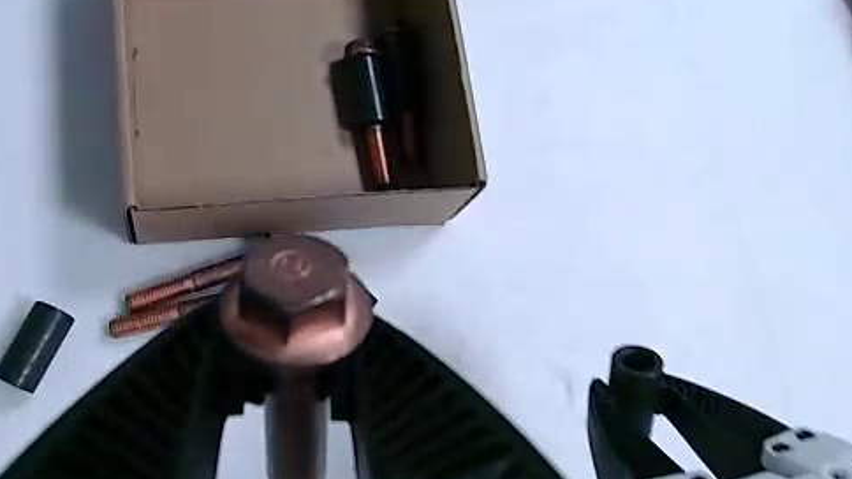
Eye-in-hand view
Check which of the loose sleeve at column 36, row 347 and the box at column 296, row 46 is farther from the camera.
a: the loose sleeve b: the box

b

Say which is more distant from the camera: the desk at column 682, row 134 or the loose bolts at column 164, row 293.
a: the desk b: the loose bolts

a

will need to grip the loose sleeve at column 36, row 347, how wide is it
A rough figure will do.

2 cm

